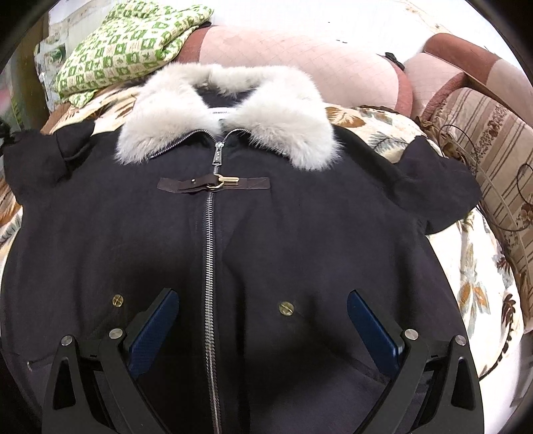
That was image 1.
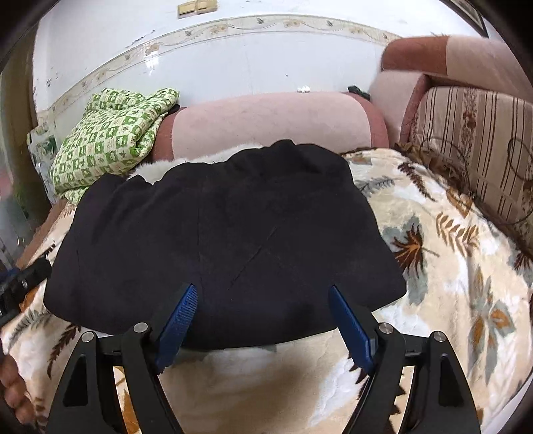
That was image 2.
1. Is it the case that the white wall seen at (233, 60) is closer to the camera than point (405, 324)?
no
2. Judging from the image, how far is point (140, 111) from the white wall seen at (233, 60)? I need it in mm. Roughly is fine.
431 mm
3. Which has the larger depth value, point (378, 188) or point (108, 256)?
point (378, 188)
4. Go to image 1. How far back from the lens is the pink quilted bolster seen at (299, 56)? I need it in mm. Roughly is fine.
414 mm
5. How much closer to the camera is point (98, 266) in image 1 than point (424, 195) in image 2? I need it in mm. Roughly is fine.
231 mm
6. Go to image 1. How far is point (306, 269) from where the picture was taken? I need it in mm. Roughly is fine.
159 mm
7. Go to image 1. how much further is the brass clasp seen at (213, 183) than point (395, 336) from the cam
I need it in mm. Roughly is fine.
151 mm
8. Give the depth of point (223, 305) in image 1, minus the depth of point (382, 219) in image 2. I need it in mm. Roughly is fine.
-166 mm
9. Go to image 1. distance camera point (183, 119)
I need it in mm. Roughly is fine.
228 mm
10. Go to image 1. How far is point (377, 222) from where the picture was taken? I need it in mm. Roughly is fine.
197 mm
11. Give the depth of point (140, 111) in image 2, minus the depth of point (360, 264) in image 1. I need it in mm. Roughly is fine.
305 mm
